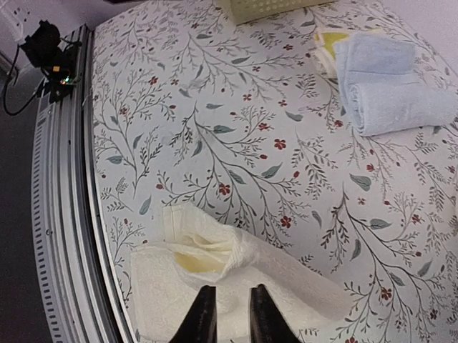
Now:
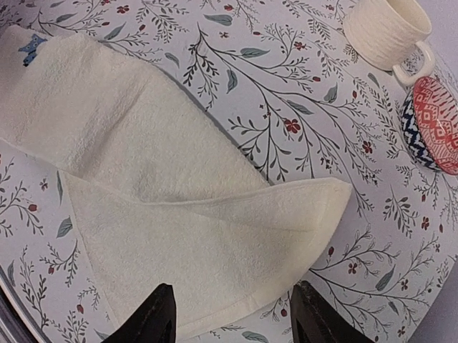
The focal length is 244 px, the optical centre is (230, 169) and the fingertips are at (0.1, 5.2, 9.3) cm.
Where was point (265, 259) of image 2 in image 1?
out of view
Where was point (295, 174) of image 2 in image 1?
[374, 329]
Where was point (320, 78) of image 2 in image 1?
[421, 254]
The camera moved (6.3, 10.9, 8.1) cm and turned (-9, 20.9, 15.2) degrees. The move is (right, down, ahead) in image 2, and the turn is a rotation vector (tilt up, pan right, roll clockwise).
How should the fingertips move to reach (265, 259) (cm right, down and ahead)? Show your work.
Same point in image 1: out of view, so can't triangulate
Depth by eye ≈ 19.7 cm
Right of the camera ≈ 3.0 cm
Down from the camera ≈ 7.6 cm
Offset = (right, down, depth) - fingertips = (3.0, 7.6, 19.7) - (0.1, 5.2, 9.3) = (2.9, 2.4, 10.4) cm
Between the fingers? no
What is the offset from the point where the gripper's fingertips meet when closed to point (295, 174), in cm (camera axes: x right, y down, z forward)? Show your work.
Same point in image 1: (374, 329)
Lens distortion: too large to triangulate
Depth by eye ≈ 21.6 cm
Right of the camera ≈ 5.9 cm
Down from the camera ≈ 0.4 cm
Offset = (right, down, depth) - fingertips = (5.9, 0.4, 21.6) - (0.1, 5.2, 9.3) = (5.8, -4.8, 12.3) cm
Between the fingers? no
